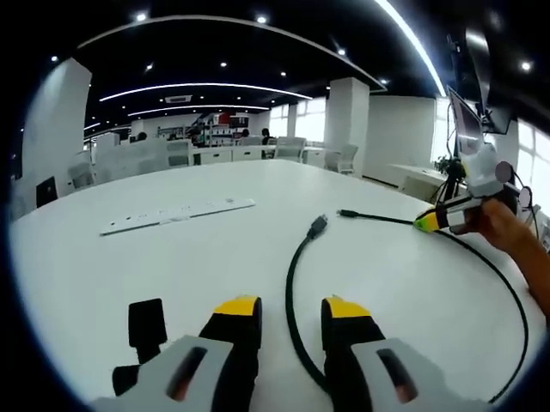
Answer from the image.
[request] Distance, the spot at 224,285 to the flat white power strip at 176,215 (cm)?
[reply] 18.7
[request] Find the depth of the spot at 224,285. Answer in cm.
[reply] 14.4
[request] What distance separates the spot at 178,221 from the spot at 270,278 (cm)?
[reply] 18.6
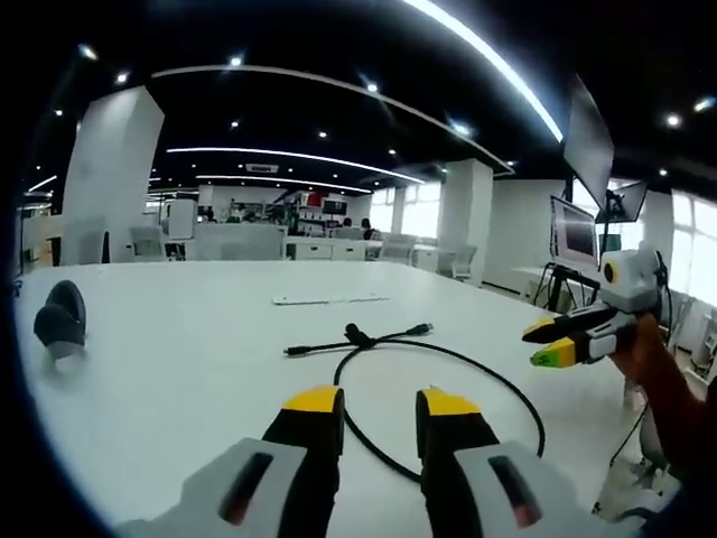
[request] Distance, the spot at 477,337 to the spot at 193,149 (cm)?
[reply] 564.3
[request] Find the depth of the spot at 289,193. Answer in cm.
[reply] 600.1
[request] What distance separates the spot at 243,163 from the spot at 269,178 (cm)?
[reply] 89.7
